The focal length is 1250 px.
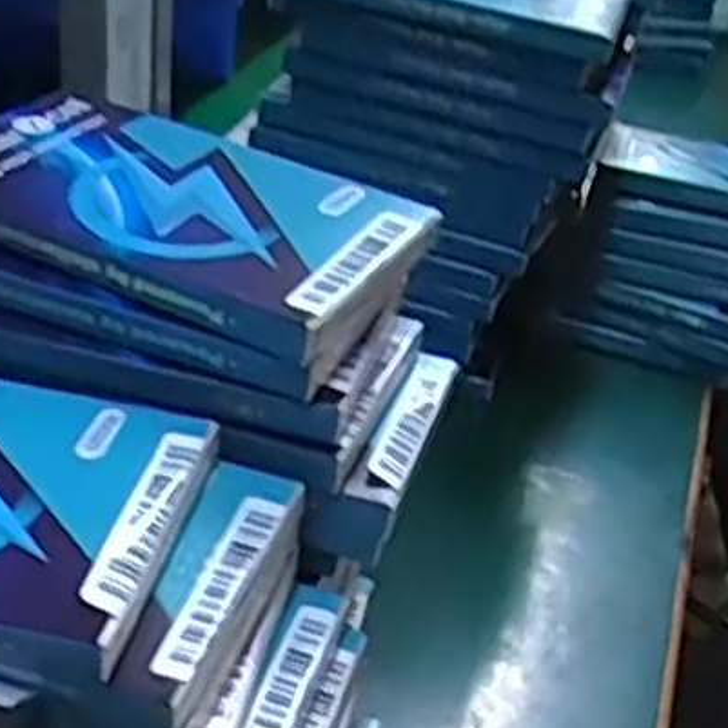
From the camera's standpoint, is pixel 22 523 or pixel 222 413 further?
pixel 222 413

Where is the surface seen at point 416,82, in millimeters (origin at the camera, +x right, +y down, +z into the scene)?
(21, -115, 516)

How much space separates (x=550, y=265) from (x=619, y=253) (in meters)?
0.035

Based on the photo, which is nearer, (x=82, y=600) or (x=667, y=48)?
(x=82, y=600)

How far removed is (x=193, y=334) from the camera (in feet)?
1.047

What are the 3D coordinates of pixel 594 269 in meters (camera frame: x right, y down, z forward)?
(0.118, -0.048, 0.644)

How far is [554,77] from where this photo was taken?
0.495m

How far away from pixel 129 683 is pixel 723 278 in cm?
44.2

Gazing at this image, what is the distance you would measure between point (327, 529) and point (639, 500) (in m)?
0.239

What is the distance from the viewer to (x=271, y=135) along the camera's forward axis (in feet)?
1.841

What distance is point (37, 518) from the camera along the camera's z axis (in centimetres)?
28.1

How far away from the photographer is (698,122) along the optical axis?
1.019 meters

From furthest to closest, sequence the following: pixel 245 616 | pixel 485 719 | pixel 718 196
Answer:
pixel 718 196
pixel 485 719
pixel 245 616

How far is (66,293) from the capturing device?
0.328m

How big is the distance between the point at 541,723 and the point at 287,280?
20.6cm

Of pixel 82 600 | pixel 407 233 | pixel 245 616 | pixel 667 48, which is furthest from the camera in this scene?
pixel 667 48

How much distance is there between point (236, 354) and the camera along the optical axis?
31.6cm

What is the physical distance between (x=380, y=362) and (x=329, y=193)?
51 mm

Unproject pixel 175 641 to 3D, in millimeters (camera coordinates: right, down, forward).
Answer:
(-42, 62, 274)

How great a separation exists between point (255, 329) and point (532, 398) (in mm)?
398

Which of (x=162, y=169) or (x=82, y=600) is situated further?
(x=162, y=169)

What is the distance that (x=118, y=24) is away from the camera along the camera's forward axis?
0.583m

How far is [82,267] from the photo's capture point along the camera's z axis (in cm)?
32.4
